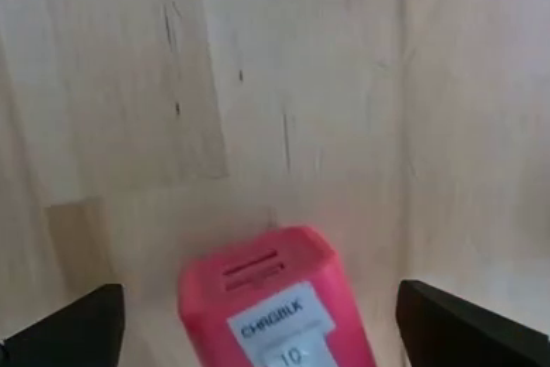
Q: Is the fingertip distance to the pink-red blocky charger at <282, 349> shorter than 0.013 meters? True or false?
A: false
